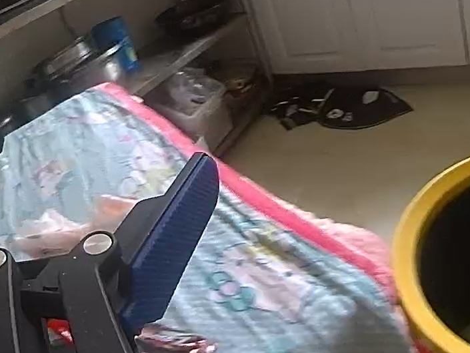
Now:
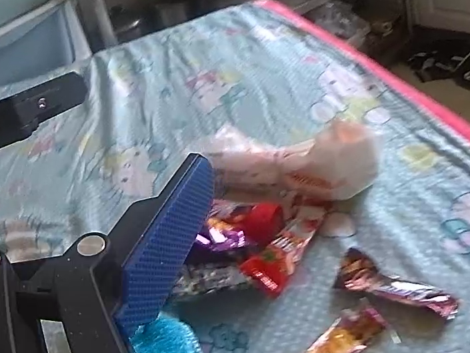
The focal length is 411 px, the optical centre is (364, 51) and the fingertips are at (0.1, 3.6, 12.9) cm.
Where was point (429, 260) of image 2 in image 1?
[195, 310]
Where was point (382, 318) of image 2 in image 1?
out of view
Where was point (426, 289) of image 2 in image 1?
[187, 335]
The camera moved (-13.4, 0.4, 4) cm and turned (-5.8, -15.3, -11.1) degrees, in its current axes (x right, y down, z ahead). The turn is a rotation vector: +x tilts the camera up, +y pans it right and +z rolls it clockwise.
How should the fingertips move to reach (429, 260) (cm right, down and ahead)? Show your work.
Same point in image 1: (195, 310)
Lens distortion: too large to triangulate
Depth by eye ≈ 25.2 cm
Right of the camera ≈ 4.4 cm
Down from the camera ≈ 14.3 cm
Offset = (right, down, depth) − fingertips = (4.4, 14.3, 25.2) − (0.1, 3.6, 12.9) = (4.3, 10.7, 12.3) cm
Is that point where the fingertips would close? no
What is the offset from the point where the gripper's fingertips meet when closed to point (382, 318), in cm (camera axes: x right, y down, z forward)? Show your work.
Same point in image 1: out of view, so can't triangulate
Depth by eye ≈ 20.9 cm
Right of the camera ≈ 1.1 cm
Down from the camera ≈ 16.1 cm
Offset = (right, down, depth) − fingertips = (1.1, 16.1, 20.9) − (0.1, 3.6, 12.9) = (1.0, 12.5, 8.0) cm
Is that point where the fingertips would close? no
